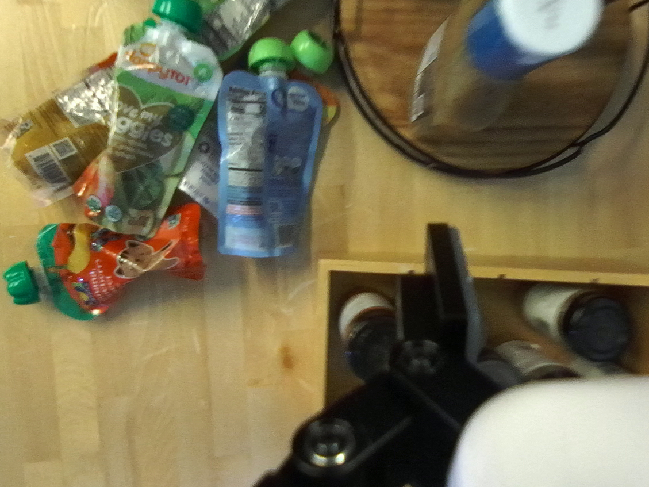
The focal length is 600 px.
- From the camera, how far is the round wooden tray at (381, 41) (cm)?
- About 44.0 cm from the camera.
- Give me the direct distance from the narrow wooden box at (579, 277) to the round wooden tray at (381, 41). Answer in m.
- Around 0.221 m.
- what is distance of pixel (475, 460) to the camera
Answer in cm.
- Around 8.2 cm.
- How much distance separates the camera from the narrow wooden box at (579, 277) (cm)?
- 39.4 cm, roughly.
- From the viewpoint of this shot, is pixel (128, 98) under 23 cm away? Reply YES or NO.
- NO.
